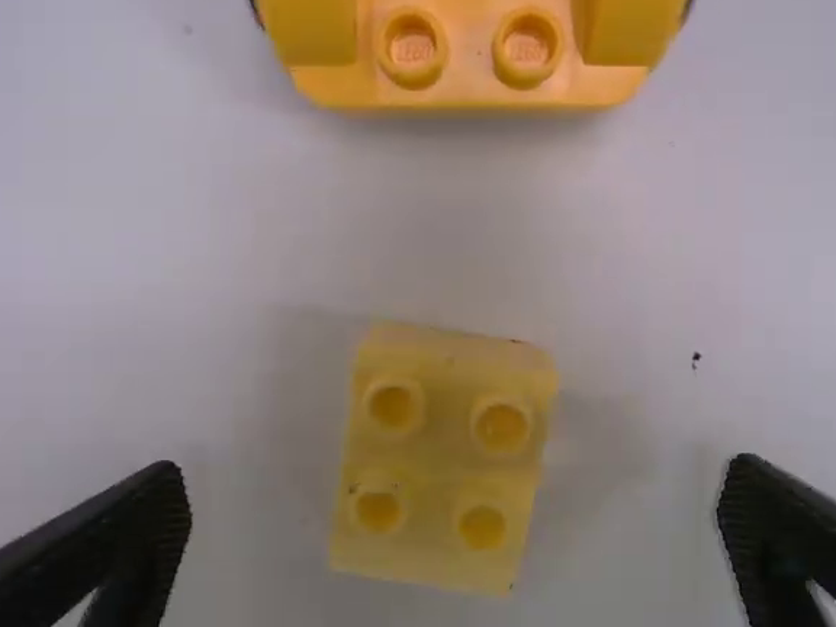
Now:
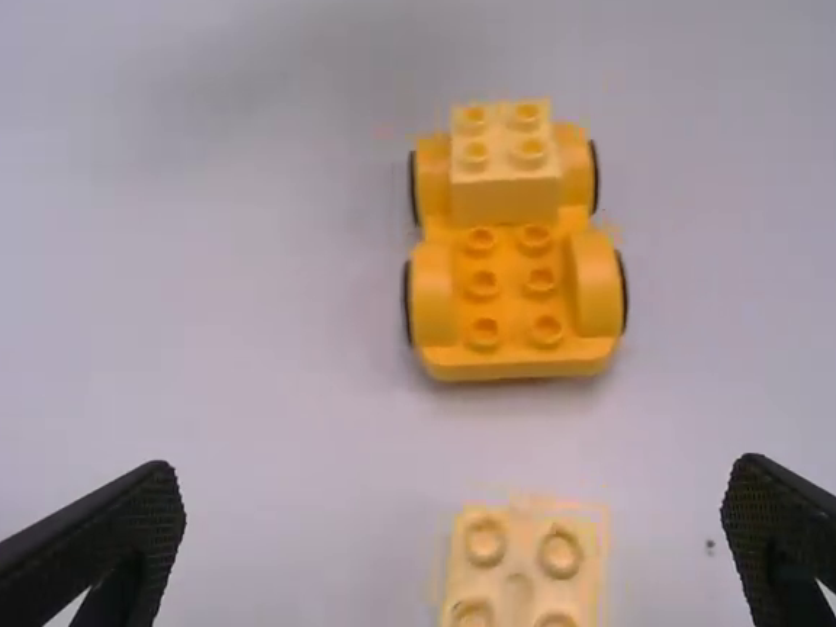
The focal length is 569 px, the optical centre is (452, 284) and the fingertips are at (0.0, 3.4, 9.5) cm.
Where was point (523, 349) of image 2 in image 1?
[482, 78]
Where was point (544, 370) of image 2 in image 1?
[517, 110]
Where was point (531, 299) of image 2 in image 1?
out of view
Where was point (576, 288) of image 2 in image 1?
out of view
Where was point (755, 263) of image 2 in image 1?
out of view
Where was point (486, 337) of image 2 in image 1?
[414, 54]
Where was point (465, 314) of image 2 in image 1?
out of view
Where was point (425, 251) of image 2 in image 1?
out of view
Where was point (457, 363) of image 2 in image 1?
[359, 102]
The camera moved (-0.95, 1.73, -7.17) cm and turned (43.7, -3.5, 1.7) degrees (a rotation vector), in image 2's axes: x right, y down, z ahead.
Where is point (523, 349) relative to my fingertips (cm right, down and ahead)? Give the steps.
In image 1: (482, 78)
Lens distortion: small
Corrected for the turn = (482, 78) rotated by (-43.7, 3.5, -1.7) degrees = (521, 534)
Shift in y = 534 - 349 = 185 px
Pixels from centre = 534 - 284 = 250 px
Depth = (focal length * move down - pixels from centre * move ahead) / shift = (569 * 1.73 - 250 * (-7.17)) / 185 = (984.37 - (-1792.5)) / 185 = 2776.87 / 185 = 15.0 cm
Right of the camera = (x - centre x) * depth / focal length = (523 - 452) * 15.0 / 569 = 1.9 cm
Down from the camera = (y - centre y) * depth / focal length = (349 - 284) * 15.0 / 569 = 1.7 cm
From the fingertips = (right, down, depth) - fingertips = (1.9, 1.7, 15.0) - (0.0, 3.4, 9.5) = (1.9, -1.7, 5.5) cm
Between the fingers? no
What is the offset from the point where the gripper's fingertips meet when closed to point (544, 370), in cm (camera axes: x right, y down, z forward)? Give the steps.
In image 1: (517, 110)
Lens distortion: small
Corrected for the turn = (517, 110) rotated by (-43.7, 3.5, -1.7) degrees = (562, 568)
Shift in y = 568 - 370 = 198 px
Pixels from centre = 568 - 284 = 284 px
Depth = (focal length * move down - pixels from centre * move ahead) / shift = (569 * 1.73 - 284 * (-7.17)) / 198 = (984.37 - (-2036.28)) / 198 = 3020.65 / 198 = 15.3 cm
Right of the camera = (x - centre x) * depth / focal length = (544 - 452) * 15.3 / 569 = 2.5 cm
Down from the camera = (y - centre y) * depth / focal length = (370 - 284) * 15.3 / 569 = 2.3 cm
From the fingertips = (right, down, depth) - fingertips = (2.5, 2.3, 15.3) - (0.0, 3.4, 9.5) = (2.5, -1.1, 5.8) cm
Between the fingers? no
